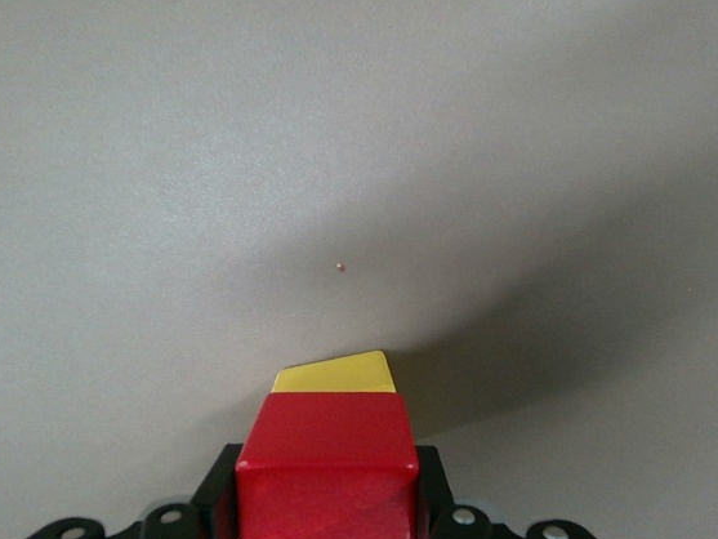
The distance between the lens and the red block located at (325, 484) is 0.132 m.
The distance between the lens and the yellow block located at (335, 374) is 0.210 m.
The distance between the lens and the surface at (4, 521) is 0.230 m.
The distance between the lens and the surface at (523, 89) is 0.218 m.
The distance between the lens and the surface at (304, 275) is 0.224 m.
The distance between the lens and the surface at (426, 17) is 0.213 m.
